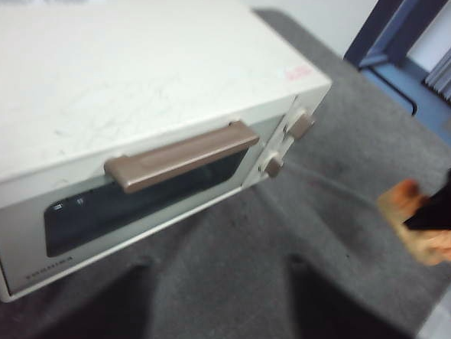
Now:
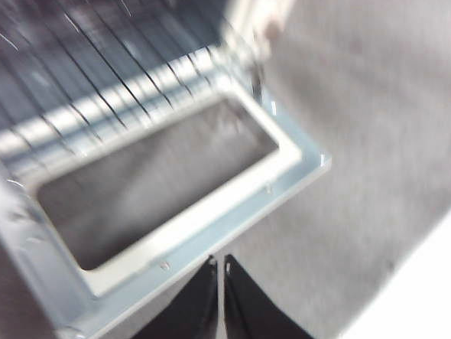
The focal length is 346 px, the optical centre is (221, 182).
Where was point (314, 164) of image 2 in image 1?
hidden
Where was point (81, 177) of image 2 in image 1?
hidden
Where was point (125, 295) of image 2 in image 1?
out of view
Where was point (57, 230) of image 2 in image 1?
out of view
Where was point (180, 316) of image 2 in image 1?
on the gripper
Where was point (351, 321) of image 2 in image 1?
out of view
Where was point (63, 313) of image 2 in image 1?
out of view
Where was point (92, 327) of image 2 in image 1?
out of view
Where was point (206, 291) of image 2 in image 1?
on the gripper
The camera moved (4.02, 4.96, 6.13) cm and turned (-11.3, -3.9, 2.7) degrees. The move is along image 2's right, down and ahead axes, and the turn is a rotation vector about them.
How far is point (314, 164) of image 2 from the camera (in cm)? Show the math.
In image 1: hidden, so can't triangulate
Depth ≈ 35.7 cm
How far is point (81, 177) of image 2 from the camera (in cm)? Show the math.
In image 1: hidden, so can't triangulate
Depth ≈ 33.6 cm
